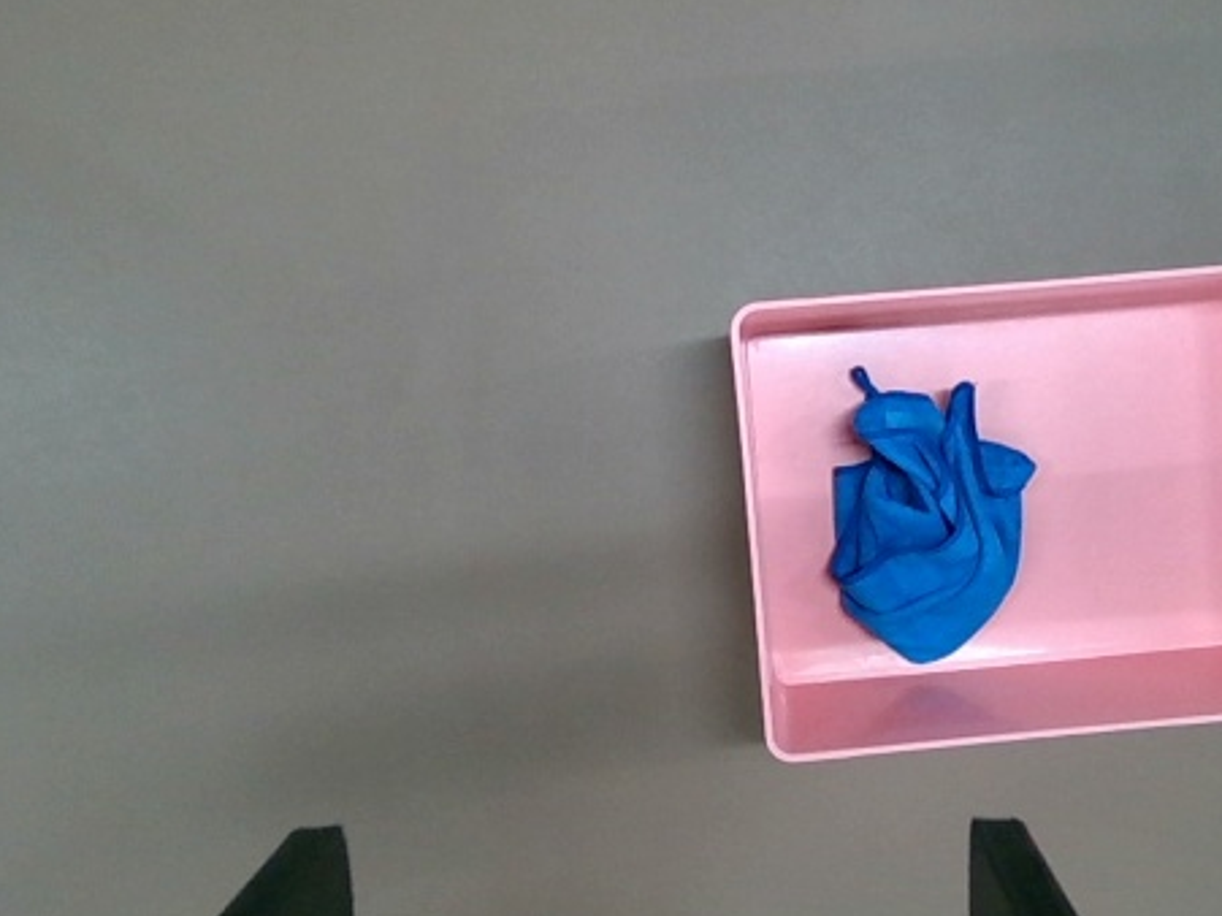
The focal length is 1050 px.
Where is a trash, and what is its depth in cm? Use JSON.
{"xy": [930, 537], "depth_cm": 60.1}
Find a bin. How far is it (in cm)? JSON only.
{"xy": [1161, 537], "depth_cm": 64.5}
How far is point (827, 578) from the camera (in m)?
0.644
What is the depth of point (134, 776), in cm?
64.7
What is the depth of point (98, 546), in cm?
63.5
